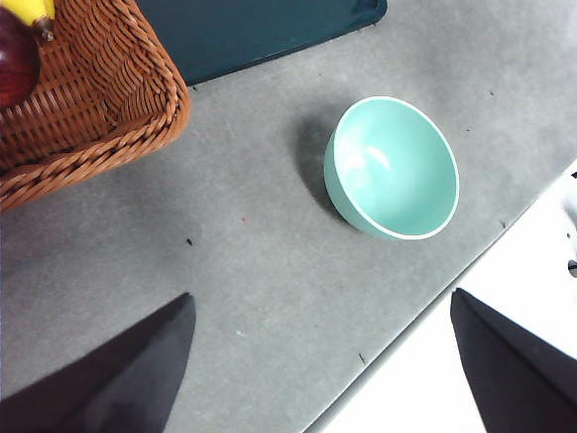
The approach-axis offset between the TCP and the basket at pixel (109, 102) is 202 mm.
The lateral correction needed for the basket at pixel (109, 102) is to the left.
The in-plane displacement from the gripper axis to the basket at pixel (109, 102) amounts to 146 mm to the left and 23 mm up.
